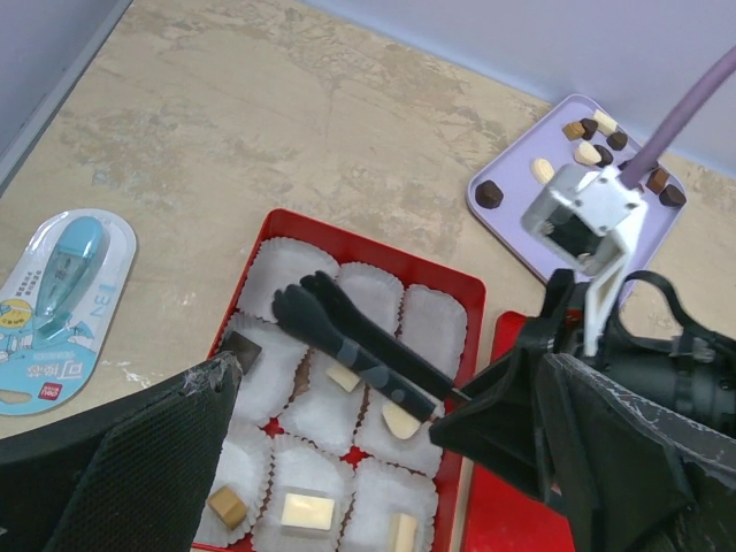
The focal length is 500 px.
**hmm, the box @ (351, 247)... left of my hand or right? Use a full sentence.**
With respect to the fingers, the box @ (351, 247) is located on the left.

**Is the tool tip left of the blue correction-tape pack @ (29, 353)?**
no

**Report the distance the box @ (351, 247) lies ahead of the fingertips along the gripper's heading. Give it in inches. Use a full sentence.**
The approach depth from the fingertips to the box @ (351, 247) is about 9.4 inches.

